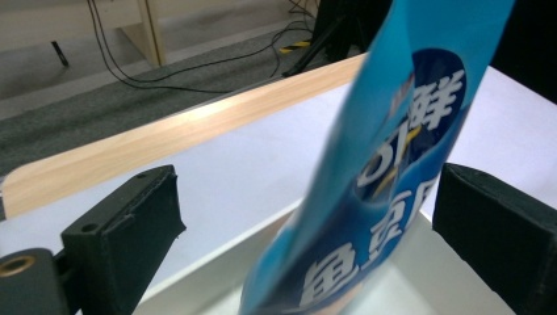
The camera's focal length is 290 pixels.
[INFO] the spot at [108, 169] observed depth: 33cm
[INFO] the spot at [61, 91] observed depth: 125cm
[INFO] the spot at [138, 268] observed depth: 7cm
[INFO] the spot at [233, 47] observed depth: 165cm
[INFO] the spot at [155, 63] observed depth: 142cm
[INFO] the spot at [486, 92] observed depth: 51cm
